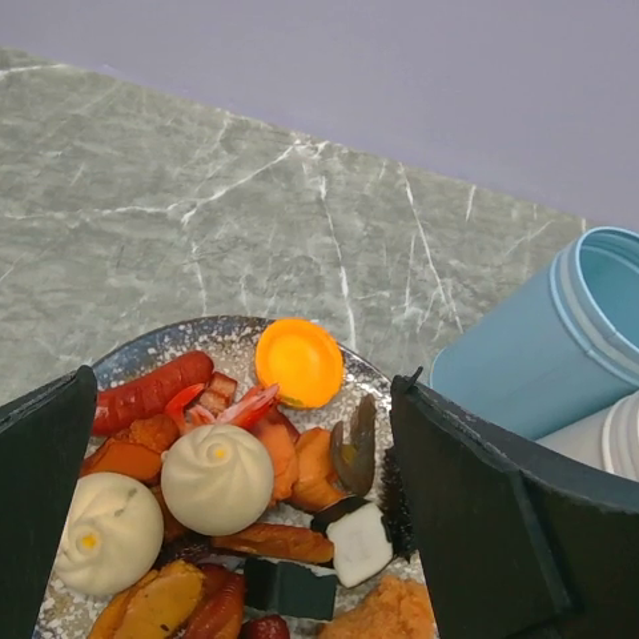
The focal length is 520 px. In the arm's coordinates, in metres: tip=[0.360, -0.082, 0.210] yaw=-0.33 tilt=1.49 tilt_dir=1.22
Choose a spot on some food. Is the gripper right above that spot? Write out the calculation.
Food: at (111, 539)
Spot straight below the gripper: (165, 510)
Error right in the image ≈ -0.023 m
Error up in the image ≈ -0.015 m
Image right, in the arm's axes = (cos(yaw), sin(yaw)) = (cos(-0.33), sin(-0.33)) = (0.946, -0.324)
Image up, in the arm's axes = (-sin(yaw), cos(yaw)) = (0.324, 0.946)
Move = error right × image right + error up × image up = -0.023 × (0.946, -0.324) + (-0.015) × (0.324, 0.946) = (-0.027, -0.007) m
New position = tip + move = (0.360, -0.082) + (-0.027, -0.007) = (0.333, -0.089) m
Length of the move = √((-0.027)² + (-0.007)²) = 0.028 m
Lined up (within 0.02 m)? 0.028 ≥ 0.02, so no
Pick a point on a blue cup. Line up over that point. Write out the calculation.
Blue cup: at (593, 332)
Spot straight below the gripper: (165, 510)
Error right in the image ≈ 0.210 m
Error up in the image ≈ 0.092 m
Image right, in the arm's axes = (cos(yaw), sin(yaw)) = (cos(-0.33), sin(-0.33)) = (0.946, -0.324)
Image up, in the arm's axes = (-sin(yaw), cos(yaw)) = (0.324, 0.946)
Move = error right × image right + error up × image up = 0.210 × (0.946, -0.324) + 0.092 × (0.324, 0.946) = (0.228, 0.019) m
New position = tip + move = (0.360, -0.082) + (0.228, 0.019) = (0.588, -0.063) m
Length of the move = √(0.228² + 0.019²) = 0.229 m
Lined up already (within 0.02 m)? 0.229 ≥ 0.02, so no
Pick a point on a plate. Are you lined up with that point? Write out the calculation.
Plate: at (226, 338)
Spot straight below the gripper: (165, 510)
Error right in the image ≈ 0.033 m
Error up in the image ≈ 0.131 m
Image right, in the arm's axes = (cos(yaw), sin(yaw)) = (cos(-0.33), sin(-0.33)) = (0.946, -0.324)
Image up, in the arm's axes = (-sin(yaw), cos(yaw)) = (0.324, 0.946)
Move = error right × image right + error up × image up = 0.033 × (0.946, -0.324) + 0.131 × (0.324, 0.946) = (0.074, 0.113) m
New position = tip + move = (0.360, -0.082) + (0.074, 0.113) = (0.434, 0.031) m
Length of the move = √(0.074² + 0.113²) = 0.135 m
Lined up (within 0.02 m)? 0.135 ≥ 0.02, so no
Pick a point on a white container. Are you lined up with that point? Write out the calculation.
White container: at (638, 438)
Spot straight below the gripper: (165, 510)
Error right in the image ≈ 0.204 m
Error up in the image ≈ 0.027 m
Image right, in the arm's axes = (cos(yaw), sin(yaw)) = (cos(-0.33), sin(-0.33)) = (0.946, -0.324)
Image up, in the arm's axes = (-sin(yaw), cos(yaw)) = (0.324, 0.946)
Move = error right × image right + error up × image up = 0.204 × (0.946, -0.324) + 0.027 × (0.324, 0.946) = (0.202, -0.041) m
New position = tip + move = (0.360, -0.082) + (0.202, -0.041) = (0.562, -0.123) m
Length of the move = √(0.202² + (-0.041)²) = 0.206 m
Lined up (within 0.02 m)? 0.206 ≥ 0.02, so no
